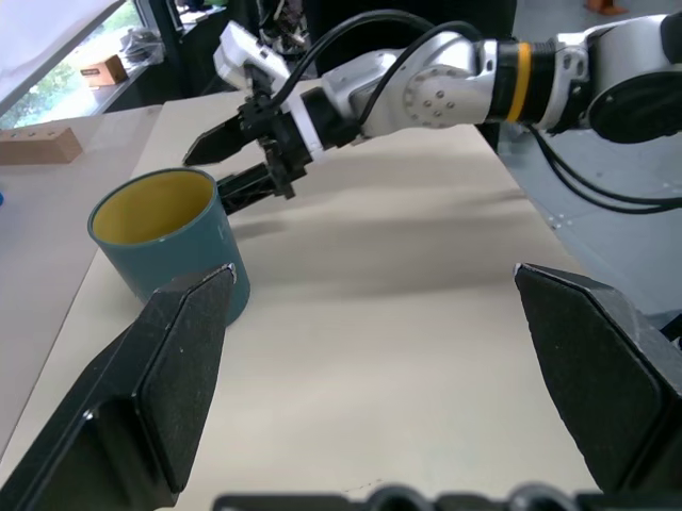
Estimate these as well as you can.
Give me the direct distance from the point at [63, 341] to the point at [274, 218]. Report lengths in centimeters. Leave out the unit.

19.8

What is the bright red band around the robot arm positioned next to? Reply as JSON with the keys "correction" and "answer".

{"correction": "The band around the arm is yellow-orange, not bright red.", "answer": "It is next to black sections of the arm."}

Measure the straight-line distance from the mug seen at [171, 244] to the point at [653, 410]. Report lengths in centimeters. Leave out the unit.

25.2

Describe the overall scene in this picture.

A pale tabletop is seen from between two dark gripper fingers, with a blue-green cup with a yellow inside standing on the left. A silver and black robot arm reaches in from the right, its black gripper close to the cup. Behind them are a window, some brown objects and a grey floor.

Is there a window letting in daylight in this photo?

Yes, at the upper left.

